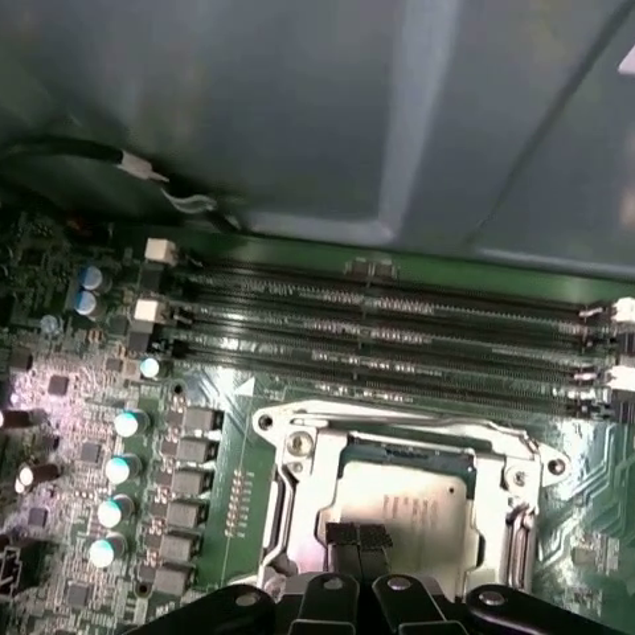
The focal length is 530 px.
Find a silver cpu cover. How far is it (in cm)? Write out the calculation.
Pixel: (451, 483)
Edge pixels: (271, 495), (537, 501)
Size in pixels = √((537 − 271)² + (501 − 495)²) = 266 px
Actual size ≈ 8.2 cm
Distance = focal length × actual size ÷ size in pixels = 530 × 8.2 ÷ 266 = 16.3 cm
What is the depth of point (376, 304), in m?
0.176
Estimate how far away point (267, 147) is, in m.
0.127
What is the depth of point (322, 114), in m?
0.108
